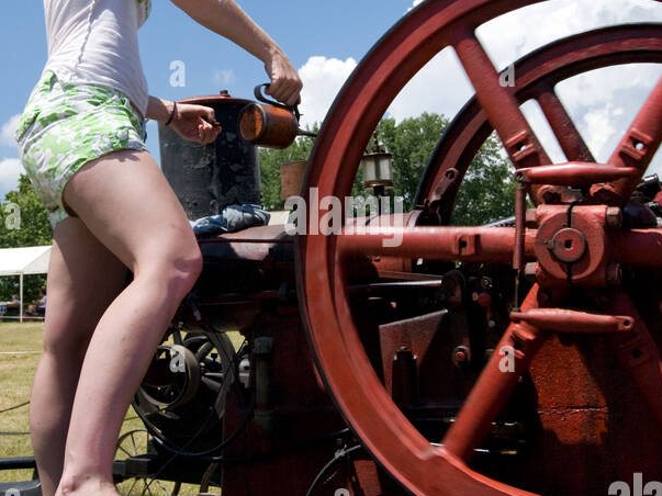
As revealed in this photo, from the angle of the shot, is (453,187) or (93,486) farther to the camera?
(453,187)

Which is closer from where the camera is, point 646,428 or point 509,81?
point 646,428

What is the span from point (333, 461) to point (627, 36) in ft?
4.84

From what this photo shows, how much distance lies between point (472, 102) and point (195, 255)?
3.80 ft

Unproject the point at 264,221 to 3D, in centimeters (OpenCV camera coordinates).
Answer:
(-20, -8, 275)

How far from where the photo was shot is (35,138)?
6.79 feet

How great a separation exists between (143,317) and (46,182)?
1.28 ft

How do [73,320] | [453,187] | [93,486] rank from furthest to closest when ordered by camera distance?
1. [453,187]
2. [73,320]
3. [93,486]

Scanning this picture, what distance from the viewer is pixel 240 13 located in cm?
214

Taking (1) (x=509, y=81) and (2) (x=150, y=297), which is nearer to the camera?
(2) (x=150, y=297)

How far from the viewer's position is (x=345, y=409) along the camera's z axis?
2062 millimetres

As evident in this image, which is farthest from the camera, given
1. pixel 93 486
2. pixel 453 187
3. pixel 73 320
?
pixel 453 187

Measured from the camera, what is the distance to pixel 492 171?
40.2 meters

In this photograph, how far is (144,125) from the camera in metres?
2.25

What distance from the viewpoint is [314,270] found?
212cm

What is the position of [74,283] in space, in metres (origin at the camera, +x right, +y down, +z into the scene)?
(-0.62, 0.09, 2.25)

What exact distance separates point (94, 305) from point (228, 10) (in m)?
0.78

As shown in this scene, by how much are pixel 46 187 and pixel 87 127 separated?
0.55 ft

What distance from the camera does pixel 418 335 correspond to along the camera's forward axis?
2405 mm

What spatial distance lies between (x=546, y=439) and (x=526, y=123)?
2.38 ft

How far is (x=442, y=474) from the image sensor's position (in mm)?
1981

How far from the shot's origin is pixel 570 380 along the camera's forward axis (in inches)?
80.8

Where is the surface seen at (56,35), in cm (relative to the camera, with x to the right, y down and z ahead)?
(-63, -49, 216)
